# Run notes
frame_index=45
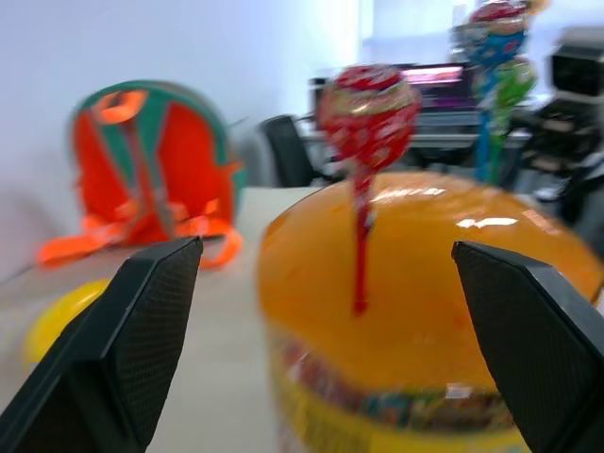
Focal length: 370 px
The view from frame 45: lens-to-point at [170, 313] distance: 7.8 centimeters
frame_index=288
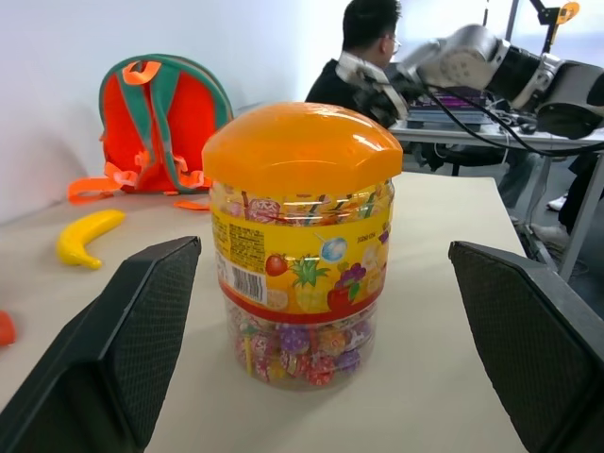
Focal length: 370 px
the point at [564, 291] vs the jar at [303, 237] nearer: the point at [564, 291]
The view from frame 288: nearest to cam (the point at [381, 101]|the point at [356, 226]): the point at [356, 226]
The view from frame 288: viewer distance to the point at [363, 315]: 25.4 centimeters
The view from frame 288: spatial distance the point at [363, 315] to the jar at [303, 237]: 7.7 centimeters
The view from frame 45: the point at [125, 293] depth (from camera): 6.6 centimeters
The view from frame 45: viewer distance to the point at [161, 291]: 7.4 centimeters
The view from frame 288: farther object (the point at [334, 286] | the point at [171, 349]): the point at [334, 286]
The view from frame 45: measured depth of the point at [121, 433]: 6.3 centimeters
